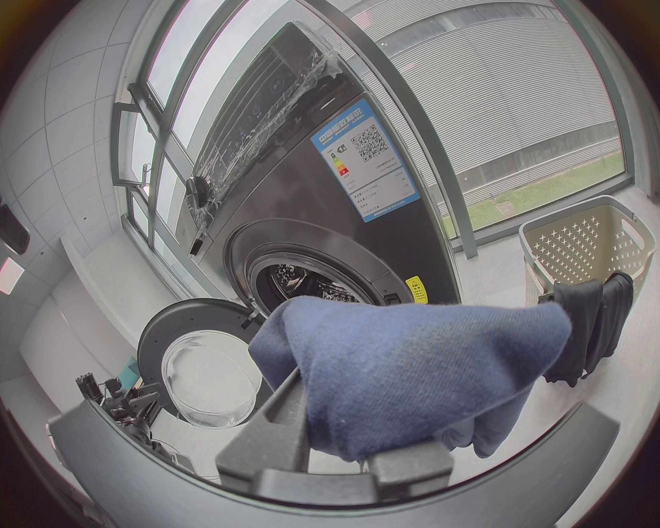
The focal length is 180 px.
(1) I want the depth gap: how far behind the surface at (319,115) is the surface at (282,246)?
Solution: 5.8 inches.
(2) I want the depth gap: how far behind the surface at (354,233) is the surface at (273,231)?
Solution: 2.2 inches.
(3) I want the depth gap: how far behind the surface at (386,175) is the surface at (209,260)?
Solution: 9.9 inches.
